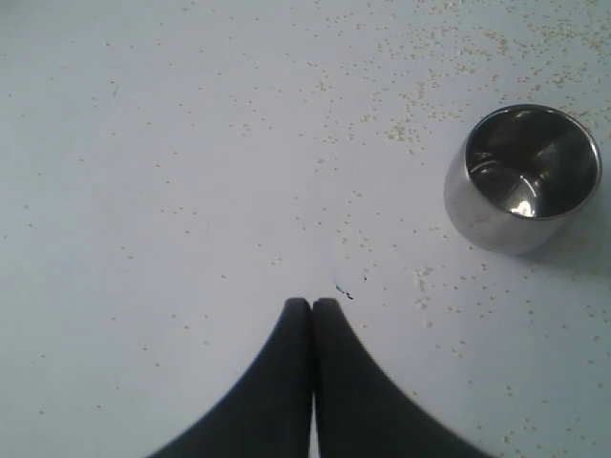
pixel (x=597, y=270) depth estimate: 297 millimeters
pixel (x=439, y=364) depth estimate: 288 millimeters
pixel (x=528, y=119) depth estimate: 268 millimeters
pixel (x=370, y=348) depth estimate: 296 millimeters
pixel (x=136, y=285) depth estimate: 328 millimeters
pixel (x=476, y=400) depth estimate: 279 millimeters
